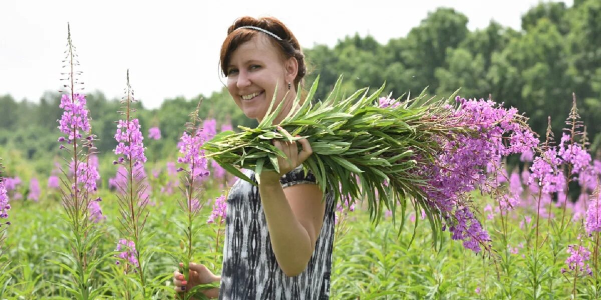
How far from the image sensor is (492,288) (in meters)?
5.42

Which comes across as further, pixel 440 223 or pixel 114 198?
pixel 114 198

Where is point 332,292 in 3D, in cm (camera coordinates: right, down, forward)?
(24, 107, 505)

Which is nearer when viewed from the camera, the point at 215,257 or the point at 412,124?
the point at 412,124

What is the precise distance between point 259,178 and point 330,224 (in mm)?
680

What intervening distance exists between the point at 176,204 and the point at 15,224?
7.92 ft

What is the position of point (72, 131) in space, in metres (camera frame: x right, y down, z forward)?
(-1.36, -0.11, 4.05)

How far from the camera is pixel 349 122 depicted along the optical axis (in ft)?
9.18

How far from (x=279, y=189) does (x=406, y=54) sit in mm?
51498

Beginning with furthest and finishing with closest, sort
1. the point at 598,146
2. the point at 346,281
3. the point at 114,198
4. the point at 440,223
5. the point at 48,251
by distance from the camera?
the point at 598,146, the point at 114,198, the point at 48,251, the point at 346,281, the point at 440,223

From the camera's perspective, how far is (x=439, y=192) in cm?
307

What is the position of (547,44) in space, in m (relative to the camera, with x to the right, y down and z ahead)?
(12.84, -5.47, 35.16)

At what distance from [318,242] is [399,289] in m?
2.23

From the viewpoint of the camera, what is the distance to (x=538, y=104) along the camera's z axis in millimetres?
33312

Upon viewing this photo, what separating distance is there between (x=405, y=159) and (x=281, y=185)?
0.65m

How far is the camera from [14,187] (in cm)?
1511

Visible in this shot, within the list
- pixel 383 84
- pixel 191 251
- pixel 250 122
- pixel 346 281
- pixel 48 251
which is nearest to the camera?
pixel 383 84

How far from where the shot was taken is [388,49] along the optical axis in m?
62.1

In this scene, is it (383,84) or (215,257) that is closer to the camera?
(383,84)

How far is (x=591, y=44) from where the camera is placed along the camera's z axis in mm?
34125

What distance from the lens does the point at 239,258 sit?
2.94 metres

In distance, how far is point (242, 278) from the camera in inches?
116

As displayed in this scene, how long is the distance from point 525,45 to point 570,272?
34.0 metres
